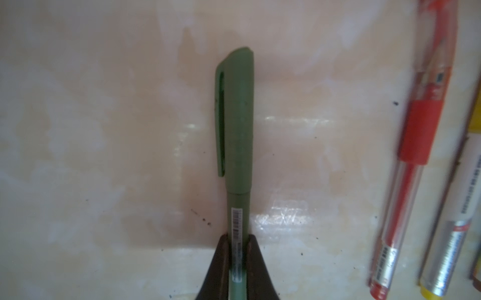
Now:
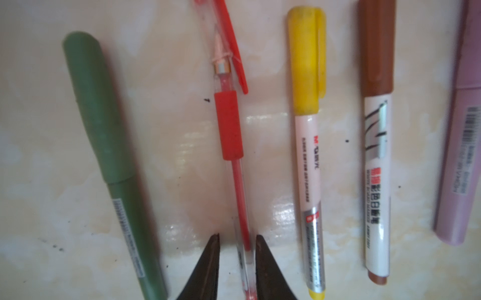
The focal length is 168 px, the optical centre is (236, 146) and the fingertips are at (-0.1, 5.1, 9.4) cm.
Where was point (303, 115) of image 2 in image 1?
[479, 133]
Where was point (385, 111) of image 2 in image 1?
out of view
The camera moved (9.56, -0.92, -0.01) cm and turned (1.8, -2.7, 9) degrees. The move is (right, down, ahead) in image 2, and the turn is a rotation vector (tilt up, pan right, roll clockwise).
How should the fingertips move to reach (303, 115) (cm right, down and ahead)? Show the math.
Match in image 1: (479, 133)
Lens distortion: small
Corrected for the turn = (479, 133) rotated by (-1.8, 2.7, -9) degrees = (499, 96)
Shift in x = 499 - 303 = 196 px
Pixels from centre = 499 - 236 = 263 px
Depth = (focal length × move right - pixels from centre × move ahead) / shift = (168 × 9.56 - 263 × (-0.01)) / 196 = (1606.08 - (-2.63)) / 196 = 1608.71 / 196 = 8.2 cm
Right of the camera = (x - centre x) × depth / focal length = (303 - 236) × 8.2 / 168 = 3.3 cm
Down from the camera = (y - centre y) × depth / focal length = (115 - 146) × 8.2 / 168 = -1.5 cm
Offset = (right, down, depth) - fingertips = (3.3, -1.5, 8.2) - (-0.1, 5.1, 9.4) = (3.4, -6.6, -1.2) cm
Between the fingers? no
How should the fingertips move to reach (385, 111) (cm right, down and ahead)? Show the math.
Match in image 1: out of view, so can't triangulate
Estimated depth ≈ 7.7 cm
Right of the camera = (x - centre x) × depth / focal length = (385 - 236) × 7.7 / 168 = 6.8 cm
Down from the camera = (y - centre y) × depth / focal length = (111 - 146) × 7.7 / 168 = -1.6 cm
Offset = (right, down, depth) - fingertips = (6.8, -1.6, 7.7) - (-0.1, 5.1, 9.4) = (6.9, -6.7, -1.7) cm
Between the fingers? no
